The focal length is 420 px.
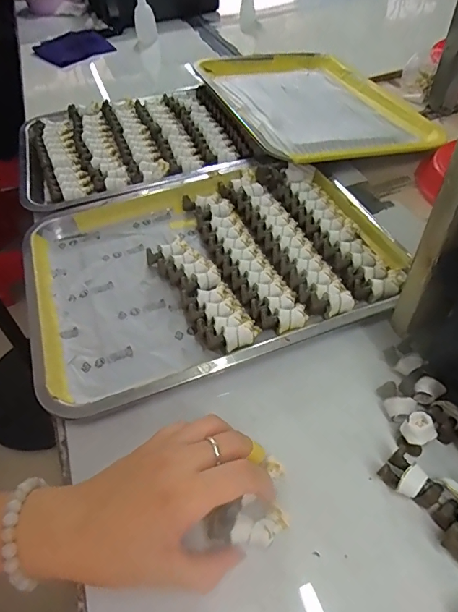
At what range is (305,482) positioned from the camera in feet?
0.952

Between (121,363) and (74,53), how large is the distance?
2.635 feet

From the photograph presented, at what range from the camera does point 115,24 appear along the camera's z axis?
3.281 ft

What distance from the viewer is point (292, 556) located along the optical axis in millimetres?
260

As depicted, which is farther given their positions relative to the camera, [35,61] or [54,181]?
[35,61]

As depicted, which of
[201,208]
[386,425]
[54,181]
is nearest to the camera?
[386,425]

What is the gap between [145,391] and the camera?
32.1 centimetres

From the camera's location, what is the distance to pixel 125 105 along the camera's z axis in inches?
25.08

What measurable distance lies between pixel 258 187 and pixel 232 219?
6.2 centimetres

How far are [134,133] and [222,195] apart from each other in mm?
198

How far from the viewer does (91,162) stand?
0.539 m

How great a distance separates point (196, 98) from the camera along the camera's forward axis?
0.659 metres

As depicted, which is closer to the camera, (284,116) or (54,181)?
(54,181)

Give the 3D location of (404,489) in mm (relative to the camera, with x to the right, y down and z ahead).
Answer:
(113, 118, 270)

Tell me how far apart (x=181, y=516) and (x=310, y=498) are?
3.95 inches

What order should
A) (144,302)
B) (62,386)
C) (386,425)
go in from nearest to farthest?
(386,425) → (62,386) → (144,302)

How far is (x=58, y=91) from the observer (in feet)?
2.839

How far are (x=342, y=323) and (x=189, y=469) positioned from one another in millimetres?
185

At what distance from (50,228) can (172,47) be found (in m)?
0.713

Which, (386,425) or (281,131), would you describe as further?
(281,131)

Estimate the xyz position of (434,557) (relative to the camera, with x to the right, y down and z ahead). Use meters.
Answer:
(0.127, 0.155, 0.259)

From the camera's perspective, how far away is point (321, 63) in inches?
28.62

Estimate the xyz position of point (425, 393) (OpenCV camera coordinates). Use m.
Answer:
(0.146, 0.064, 0.309)
